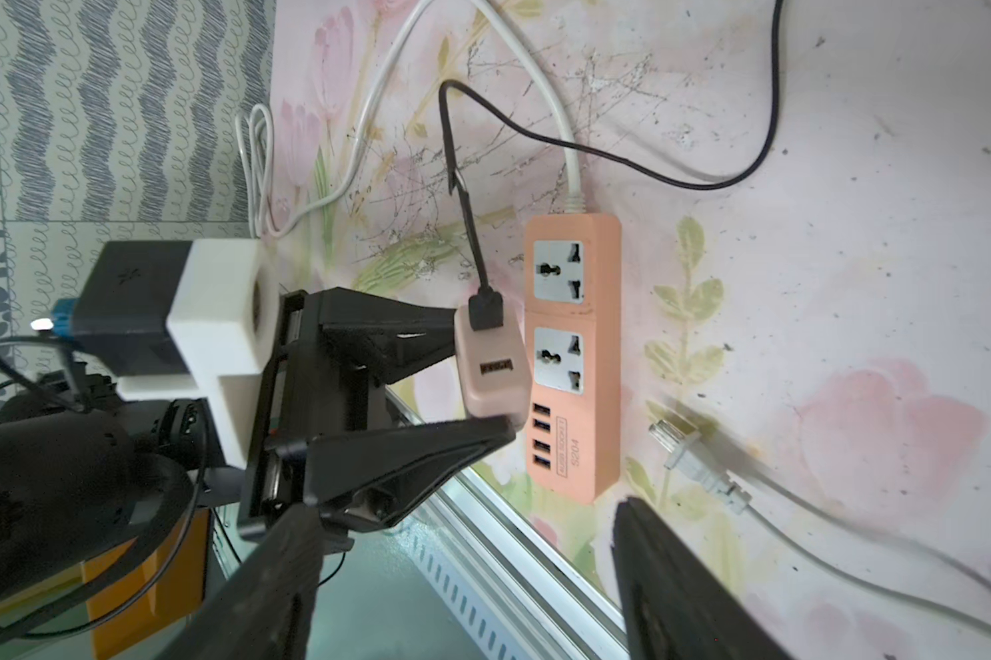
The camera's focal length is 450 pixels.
**Question:** Pushed sideways the long way to the frame's border, which border does the grey two-pin plug hit, right or left? Return JSON.
**Answer:** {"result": "left"}

**Question:** Suppose the grey two-pin plug gets flicked horizontally so it leaves the picture as soon as possible. Does it go left or right? Return JSON.
**Answer:** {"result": "right"}

